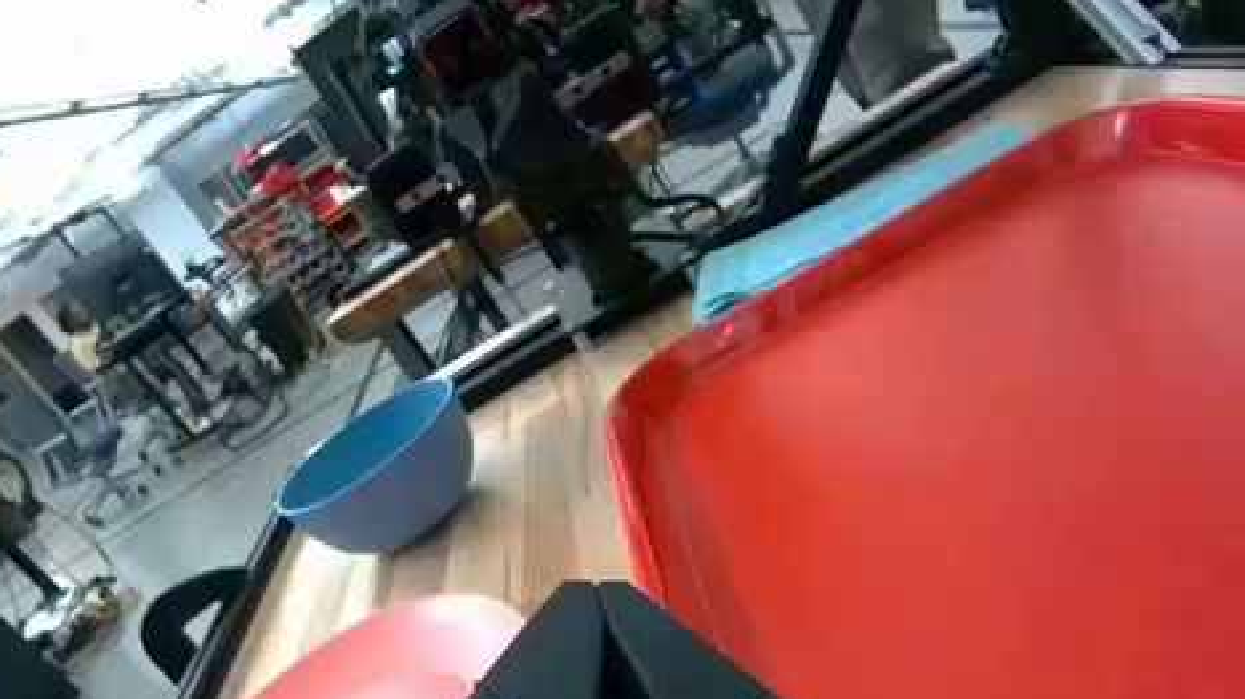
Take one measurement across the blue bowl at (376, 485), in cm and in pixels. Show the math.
Real size: about 13.3 cm
Edge pixels: (311, 532), (466, 420)
Apparent size = sqrt((466 - 311)^2 + (532 - 420)^2) = 191 px
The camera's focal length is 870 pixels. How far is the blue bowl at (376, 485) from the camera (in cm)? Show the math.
Distance from the camera = focal length * real size / apparent size = 870 * 13.3 / 191 = 60.6 cm
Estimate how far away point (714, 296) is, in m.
0.649
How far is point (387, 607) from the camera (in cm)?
56.1
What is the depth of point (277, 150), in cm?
501.6
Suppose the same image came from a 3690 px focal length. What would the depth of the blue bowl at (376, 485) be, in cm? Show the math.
Distance from the camera = focal length * real size / apparent size = 3690 * 13.3 / 191 = 256.9 cm
